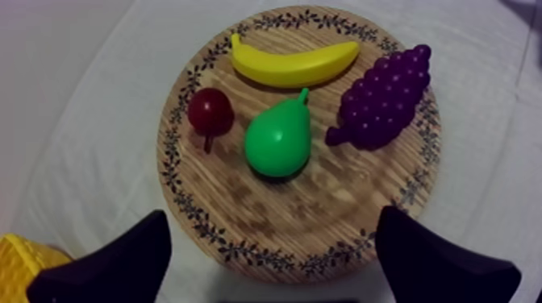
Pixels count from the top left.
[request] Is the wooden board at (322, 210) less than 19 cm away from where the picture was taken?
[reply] No
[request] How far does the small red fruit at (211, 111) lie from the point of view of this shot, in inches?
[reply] 12.9 in
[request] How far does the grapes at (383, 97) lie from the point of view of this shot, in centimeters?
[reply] 27.8 cm
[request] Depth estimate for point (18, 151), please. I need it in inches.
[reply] 17.4 in
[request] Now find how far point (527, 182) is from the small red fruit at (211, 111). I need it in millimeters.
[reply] 368 mm
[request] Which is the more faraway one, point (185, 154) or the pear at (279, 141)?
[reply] Point (185, 154)
